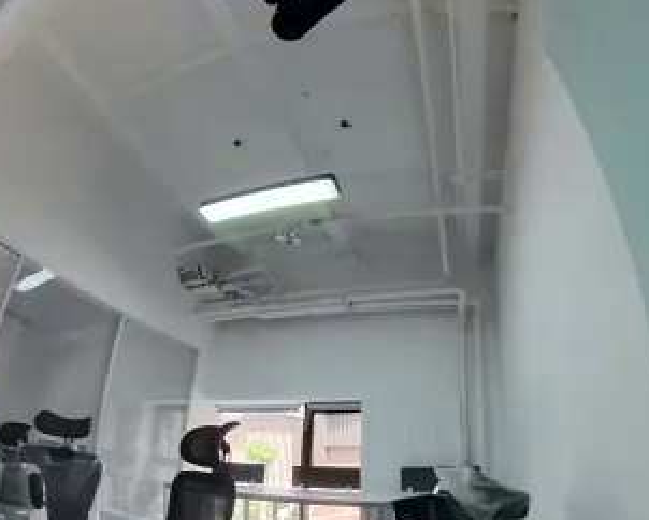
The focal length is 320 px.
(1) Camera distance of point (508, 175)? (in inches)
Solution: 92.5 inches.
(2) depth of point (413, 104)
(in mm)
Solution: 2566 millimetres.
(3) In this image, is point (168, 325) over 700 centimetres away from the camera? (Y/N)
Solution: N.
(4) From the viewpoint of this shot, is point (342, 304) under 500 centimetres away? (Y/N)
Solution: Y.
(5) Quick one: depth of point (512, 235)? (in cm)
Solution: 223.2 centimetres.
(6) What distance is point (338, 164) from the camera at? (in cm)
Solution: 321.6 centimetres.
